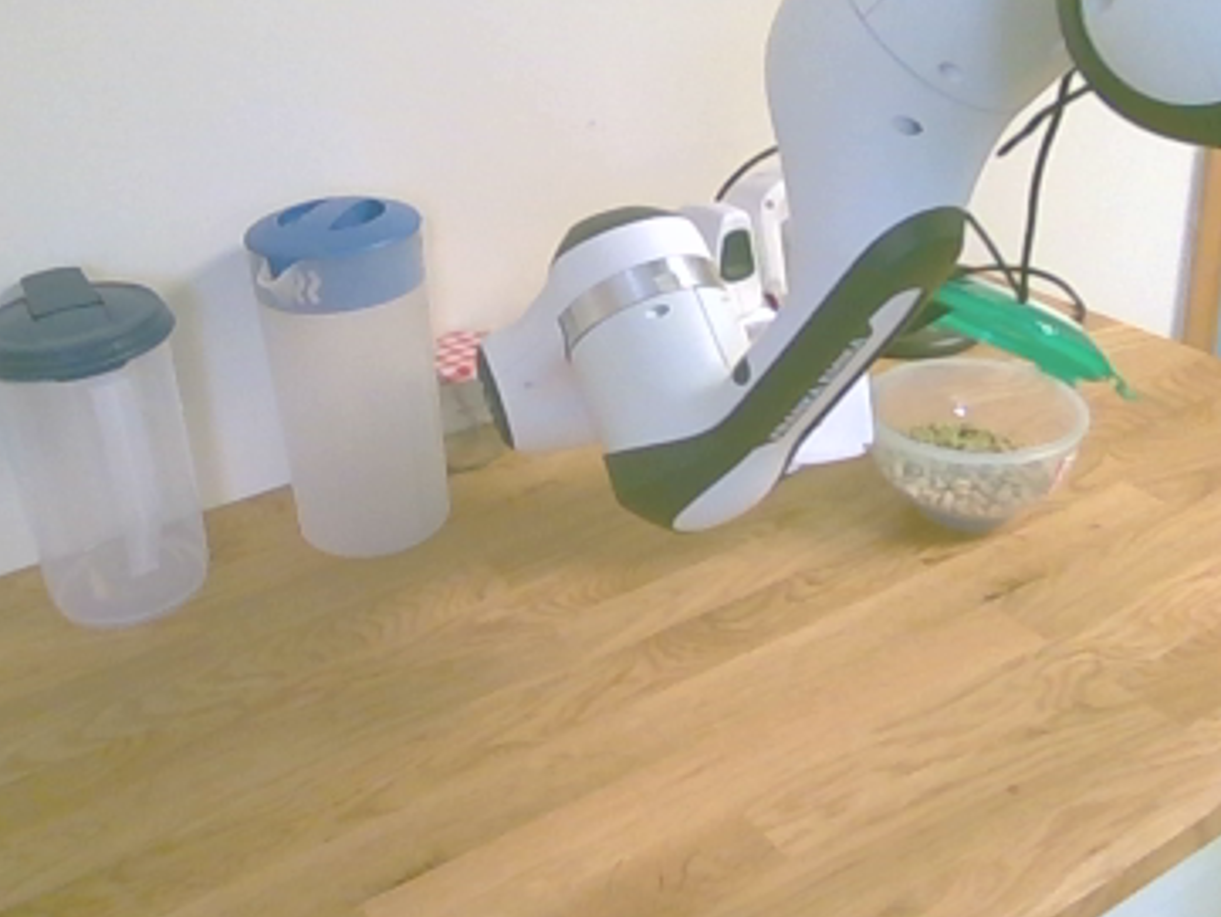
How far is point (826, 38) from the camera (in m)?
0.528
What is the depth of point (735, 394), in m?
0.646
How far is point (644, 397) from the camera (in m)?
0.693
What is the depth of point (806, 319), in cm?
59.6
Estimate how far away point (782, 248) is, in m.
0.842
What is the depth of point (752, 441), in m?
0.651
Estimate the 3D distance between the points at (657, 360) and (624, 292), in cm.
4.2
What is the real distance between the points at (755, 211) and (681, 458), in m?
0.209
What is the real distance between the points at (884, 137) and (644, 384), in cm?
20.8
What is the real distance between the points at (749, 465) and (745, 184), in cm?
24.0
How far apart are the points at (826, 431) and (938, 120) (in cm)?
38.6
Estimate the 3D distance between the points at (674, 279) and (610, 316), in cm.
3.9
